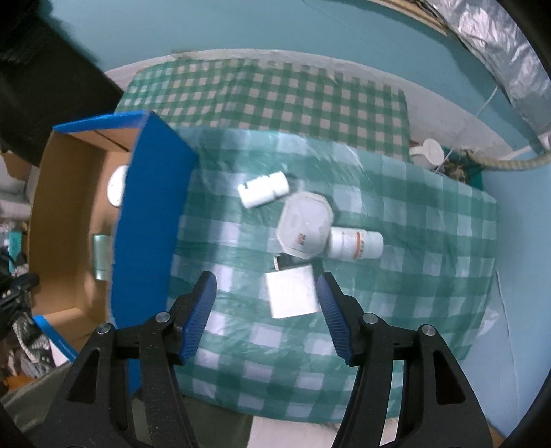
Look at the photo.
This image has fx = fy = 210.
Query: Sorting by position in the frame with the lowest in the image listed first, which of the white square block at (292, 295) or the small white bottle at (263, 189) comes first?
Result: the white square block
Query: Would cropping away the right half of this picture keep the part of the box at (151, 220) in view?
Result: yes
